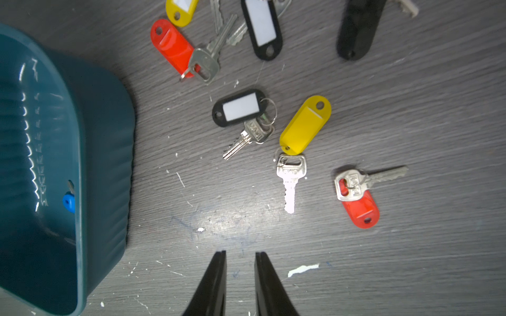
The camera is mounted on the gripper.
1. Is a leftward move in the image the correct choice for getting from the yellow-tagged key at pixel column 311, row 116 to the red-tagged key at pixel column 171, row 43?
Yes.
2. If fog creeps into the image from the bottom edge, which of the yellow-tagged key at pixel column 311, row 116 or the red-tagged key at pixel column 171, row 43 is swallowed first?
The yellow-tagged key.
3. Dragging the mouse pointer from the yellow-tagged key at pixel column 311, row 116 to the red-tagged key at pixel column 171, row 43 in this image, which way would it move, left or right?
Left.
